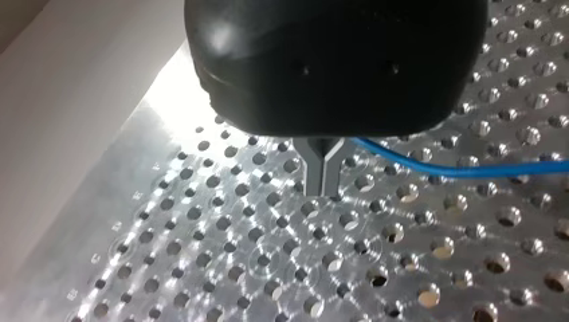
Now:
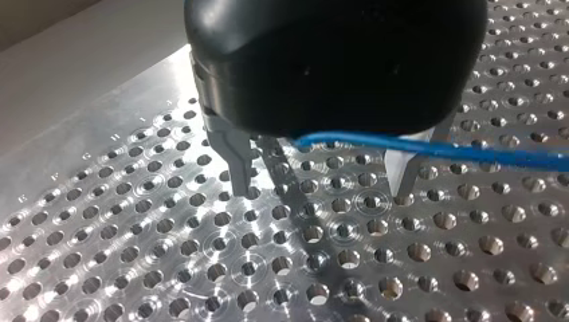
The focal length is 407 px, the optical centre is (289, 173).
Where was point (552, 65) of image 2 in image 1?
out of view
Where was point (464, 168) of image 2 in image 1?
[537, 22]
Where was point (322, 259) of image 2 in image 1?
[454, 138]
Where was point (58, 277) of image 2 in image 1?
[220, 240]
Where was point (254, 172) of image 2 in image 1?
hidden
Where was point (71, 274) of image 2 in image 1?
[231, 233]
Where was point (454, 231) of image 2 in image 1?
[557, 74]
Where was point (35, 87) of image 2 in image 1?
out of view
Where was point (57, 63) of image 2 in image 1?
[8, 105]
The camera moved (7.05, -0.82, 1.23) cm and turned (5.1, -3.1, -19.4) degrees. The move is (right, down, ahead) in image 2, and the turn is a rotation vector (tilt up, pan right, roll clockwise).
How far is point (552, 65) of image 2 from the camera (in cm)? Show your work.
Same point in image 1: out of view, so can't triangulate
Depth ≈ 23.4 cm
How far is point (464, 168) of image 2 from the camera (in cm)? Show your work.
Same point in image 1: (537, 22)
Lens distortion: small
Corrected for the turn = (537, 22) rotated by (-5.1, 3.1, 19.4) degrees = (594, 152)
Shift in x = 594 - 464 = 130 px
Pixels from centre = 594 - 289 = 305 px
Depth = (focal length · move right - pixels from centre · move ahead) / shift = (407 · 7.05 - 305 · 1.23) / 130 = (2869.35 - 375.15) / 130 = 2494.2 / 130 = 19.2 cm
